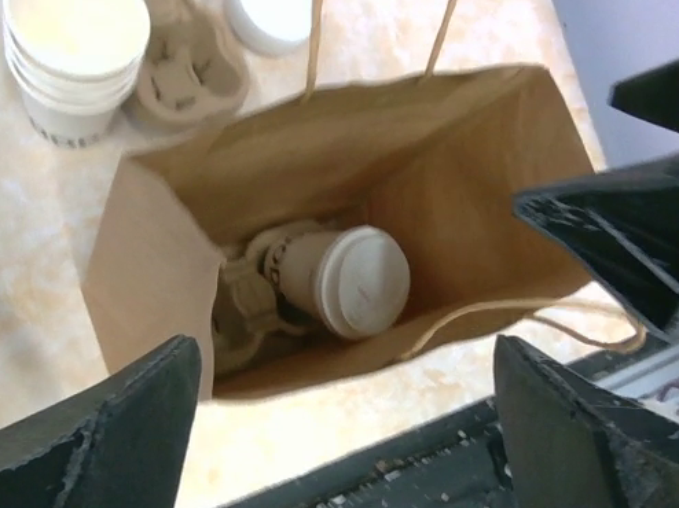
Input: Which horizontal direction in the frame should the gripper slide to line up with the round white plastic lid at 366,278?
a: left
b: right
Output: b
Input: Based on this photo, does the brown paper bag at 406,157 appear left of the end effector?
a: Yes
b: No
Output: b
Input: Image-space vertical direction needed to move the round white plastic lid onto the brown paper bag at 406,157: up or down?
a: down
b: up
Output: b
